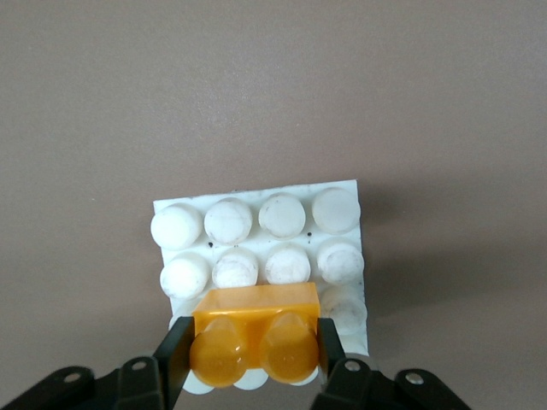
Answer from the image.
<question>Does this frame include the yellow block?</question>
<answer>yes</answer>
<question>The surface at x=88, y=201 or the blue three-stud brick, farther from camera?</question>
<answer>no blue three-stud brick in this image</answer>
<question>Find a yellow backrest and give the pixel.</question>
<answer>not found</answer>
